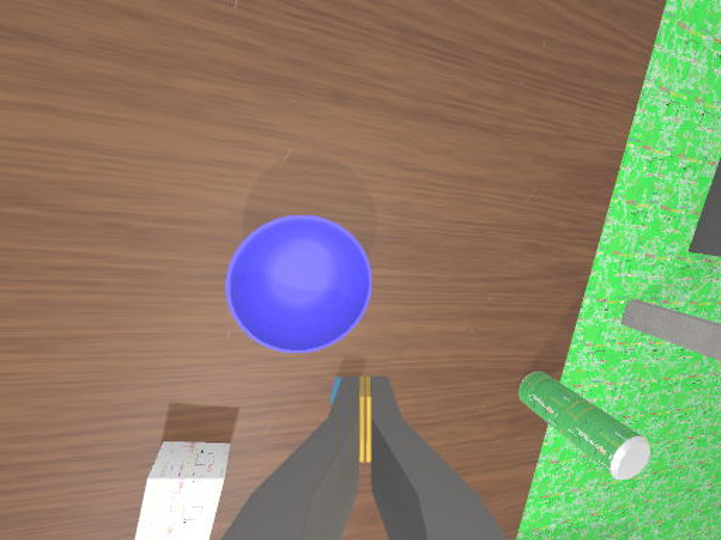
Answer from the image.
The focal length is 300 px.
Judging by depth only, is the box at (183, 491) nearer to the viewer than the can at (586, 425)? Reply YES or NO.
YES.
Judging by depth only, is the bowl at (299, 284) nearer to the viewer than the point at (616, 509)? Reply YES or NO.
YES.
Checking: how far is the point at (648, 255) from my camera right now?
About 139.9 cm.
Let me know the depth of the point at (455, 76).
About 30.7 cm.
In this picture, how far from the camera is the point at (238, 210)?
About 28.1 cm.
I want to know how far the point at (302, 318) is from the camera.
About 31.0 cm.
